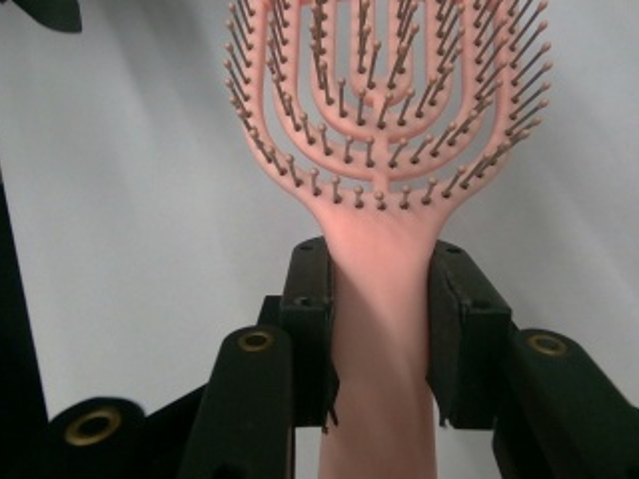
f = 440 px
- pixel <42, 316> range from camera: 7.7 inches
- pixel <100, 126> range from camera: 8.8 inches
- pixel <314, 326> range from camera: 2.6 inches
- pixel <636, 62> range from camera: 7.4 inches
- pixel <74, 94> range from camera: 9.1 inches
